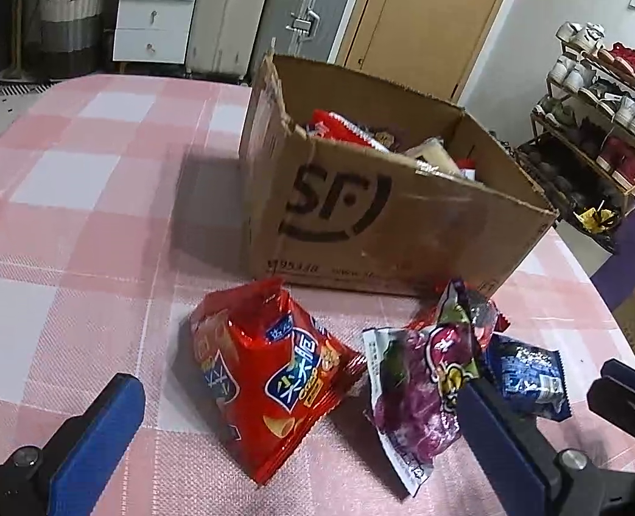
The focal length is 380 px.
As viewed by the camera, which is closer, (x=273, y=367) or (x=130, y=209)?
(x=273, y=367)

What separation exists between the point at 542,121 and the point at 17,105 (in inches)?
121.24

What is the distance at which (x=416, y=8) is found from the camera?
2.431 metres

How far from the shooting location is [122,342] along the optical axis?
0.198 metres

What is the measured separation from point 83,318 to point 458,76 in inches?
138.61

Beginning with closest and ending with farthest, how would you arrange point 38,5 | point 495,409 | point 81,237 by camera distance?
1. point 495,409
2. point 81,237
3. point 38,5

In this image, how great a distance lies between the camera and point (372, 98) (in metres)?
0.348

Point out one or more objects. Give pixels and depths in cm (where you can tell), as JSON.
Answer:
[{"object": "purple candy bag", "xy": [420, 393], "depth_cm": 18.3}, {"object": "red chips bag", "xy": [268, 381], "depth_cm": 16.4}, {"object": "shoe rack", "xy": [609, 126]}, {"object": "blue cookie pack", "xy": [530, 375], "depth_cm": 22.8}, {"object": "open cardboard box", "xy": [372, 217], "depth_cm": 22.5}]

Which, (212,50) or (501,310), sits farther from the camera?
(212,50)

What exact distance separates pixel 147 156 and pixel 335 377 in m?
0.293

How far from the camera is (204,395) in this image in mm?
193

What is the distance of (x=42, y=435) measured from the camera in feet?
0.455

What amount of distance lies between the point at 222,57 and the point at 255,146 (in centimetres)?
199.0

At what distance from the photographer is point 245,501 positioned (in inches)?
6.14

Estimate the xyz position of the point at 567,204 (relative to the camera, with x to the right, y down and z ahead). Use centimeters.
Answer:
(141.7, -31.6, 175.9)

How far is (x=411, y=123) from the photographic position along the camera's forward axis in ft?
1.225

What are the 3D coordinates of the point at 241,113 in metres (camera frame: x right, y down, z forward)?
(-0.101, -0.197, 0.474)

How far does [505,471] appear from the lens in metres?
0.077
